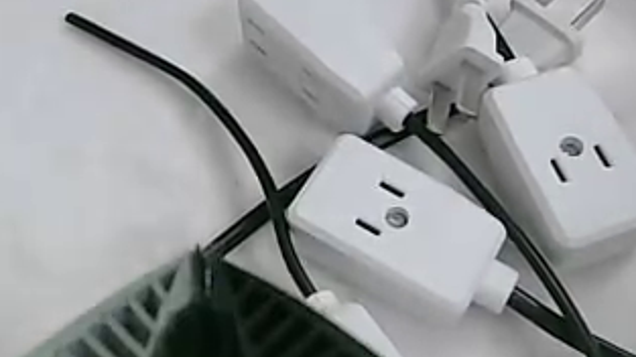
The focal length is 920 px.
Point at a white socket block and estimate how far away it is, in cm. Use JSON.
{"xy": [401, 234], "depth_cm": 20.6}
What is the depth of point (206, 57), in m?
0.246
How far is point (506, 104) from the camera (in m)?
0.209
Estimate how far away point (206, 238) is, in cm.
22.5
